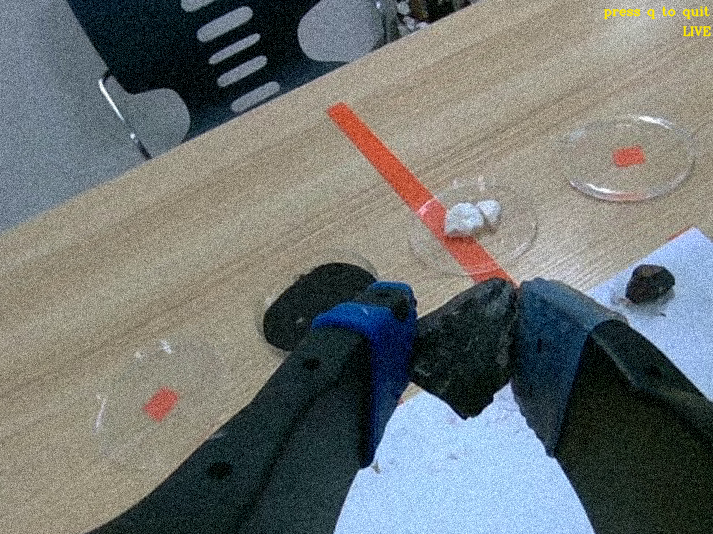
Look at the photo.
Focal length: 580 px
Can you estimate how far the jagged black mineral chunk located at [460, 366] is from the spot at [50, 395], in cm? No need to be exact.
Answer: 37 cm
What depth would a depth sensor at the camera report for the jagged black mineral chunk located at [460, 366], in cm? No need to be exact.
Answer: 13 cm
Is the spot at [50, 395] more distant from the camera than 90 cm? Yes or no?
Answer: no
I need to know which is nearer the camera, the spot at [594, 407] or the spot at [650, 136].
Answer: the spot at [594, 407]
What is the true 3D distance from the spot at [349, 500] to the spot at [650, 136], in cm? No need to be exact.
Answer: 34 cm
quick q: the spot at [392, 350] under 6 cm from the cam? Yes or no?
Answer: no
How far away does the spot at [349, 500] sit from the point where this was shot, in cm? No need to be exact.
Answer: 29 cm
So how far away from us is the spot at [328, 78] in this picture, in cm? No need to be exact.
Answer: 60 cm
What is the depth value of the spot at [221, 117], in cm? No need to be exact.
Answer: 117 cm
